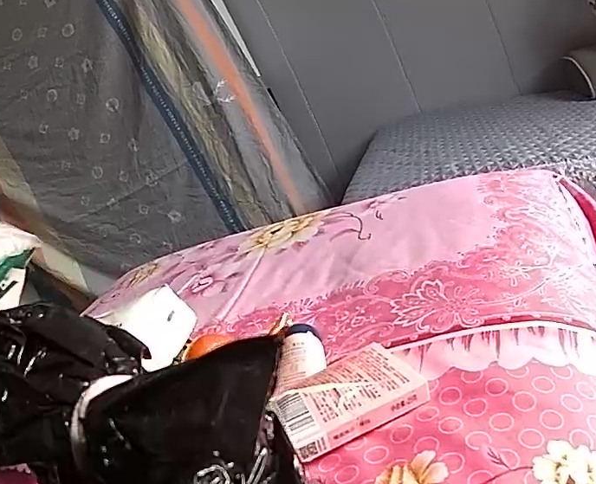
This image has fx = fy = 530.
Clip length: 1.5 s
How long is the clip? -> The clip is 1.5 seconds long.
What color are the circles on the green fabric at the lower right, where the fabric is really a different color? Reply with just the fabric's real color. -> Pink
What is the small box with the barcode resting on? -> The small box is resting on the pink bedding.
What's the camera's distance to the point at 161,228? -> 5.8 feet.
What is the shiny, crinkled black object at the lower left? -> A black plastic bag
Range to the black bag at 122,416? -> 0.4 feet.
